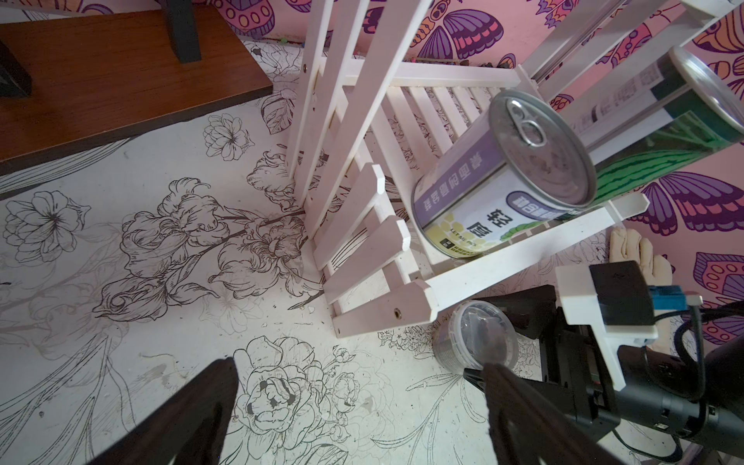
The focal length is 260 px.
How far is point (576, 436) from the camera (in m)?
0.060
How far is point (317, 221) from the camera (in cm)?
26.5
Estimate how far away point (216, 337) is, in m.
0.240
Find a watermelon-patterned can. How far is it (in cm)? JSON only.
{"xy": [515, 175], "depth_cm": 12.9}
